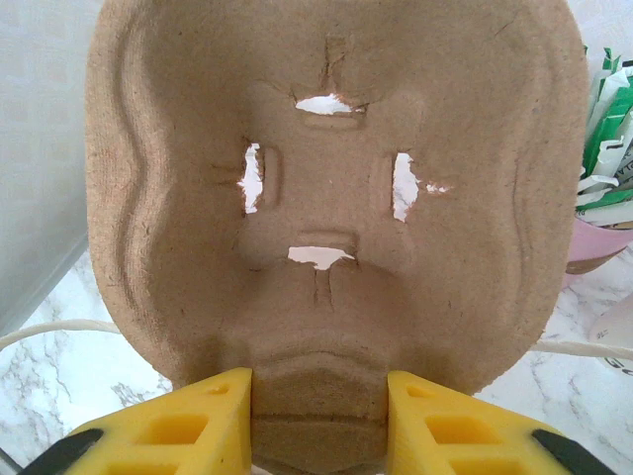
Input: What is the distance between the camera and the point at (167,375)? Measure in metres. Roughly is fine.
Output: About 0.09 m.
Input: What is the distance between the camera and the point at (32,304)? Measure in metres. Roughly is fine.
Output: About 0.51 m.
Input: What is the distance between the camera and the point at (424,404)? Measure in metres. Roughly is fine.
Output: About 0.07 m.
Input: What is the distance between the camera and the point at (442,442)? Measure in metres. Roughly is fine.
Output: About 0.07 m.
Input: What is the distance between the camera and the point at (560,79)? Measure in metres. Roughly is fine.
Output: About 0.08 m.
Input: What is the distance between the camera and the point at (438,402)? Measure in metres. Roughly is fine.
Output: About 0.07 m.
